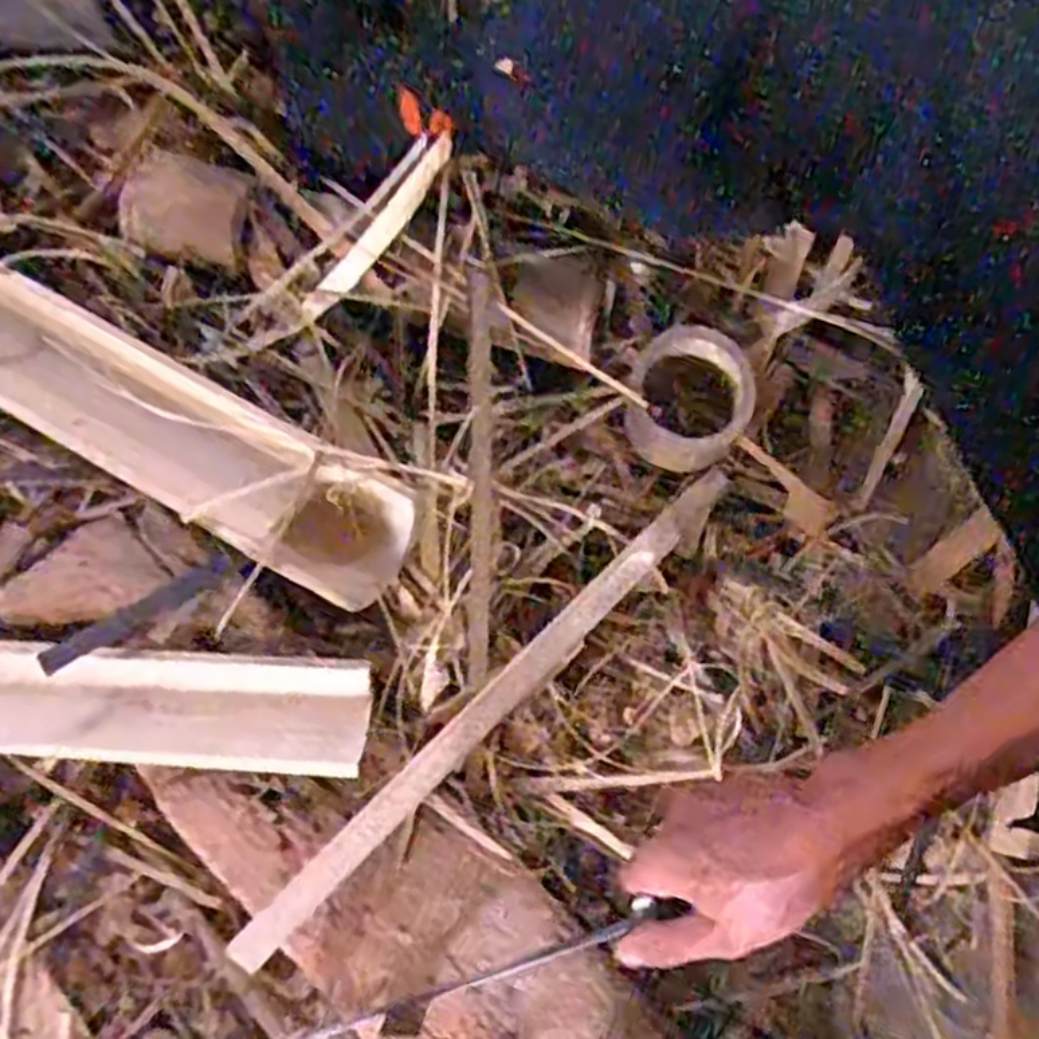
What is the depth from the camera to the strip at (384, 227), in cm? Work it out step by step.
Edge pixels: (448, 133), (309, 323)
Real span across the line of sight ~ 14.0 cm
Apparent span = sqrt((448 - 309)**2 + (323 - 133)**2) = 235 px
Focal length ~ 990 px
Distance = focal length * real span / apparent span = 990 * 14.0 / 235 = 59.0 cm
